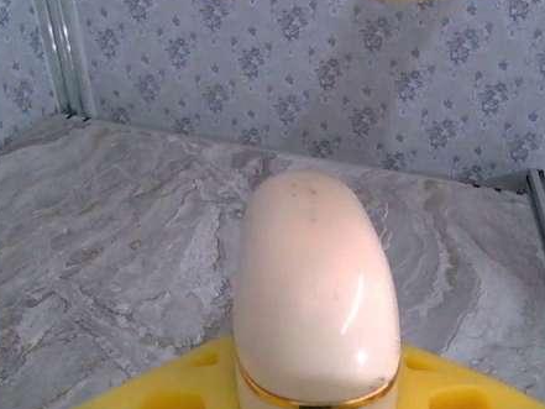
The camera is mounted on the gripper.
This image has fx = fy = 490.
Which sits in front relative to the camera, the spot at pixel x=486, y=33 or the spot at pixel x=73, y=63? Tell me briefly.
The spot at pixel x=486, y=33, I think.
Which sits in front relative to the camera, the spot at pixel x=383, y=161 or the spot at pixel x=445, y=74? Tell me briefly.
The spot at pixel x=445, y=74 is closer to the camera.
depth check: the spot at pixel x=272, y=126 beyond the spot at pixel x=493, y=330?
yes
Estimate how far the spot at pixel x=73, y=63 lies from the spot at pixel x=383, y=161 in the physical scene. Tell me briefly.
Roughly 50.7cm.
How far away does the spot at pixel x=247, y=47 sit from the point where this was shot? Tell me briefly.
The depth is 68.1cm.
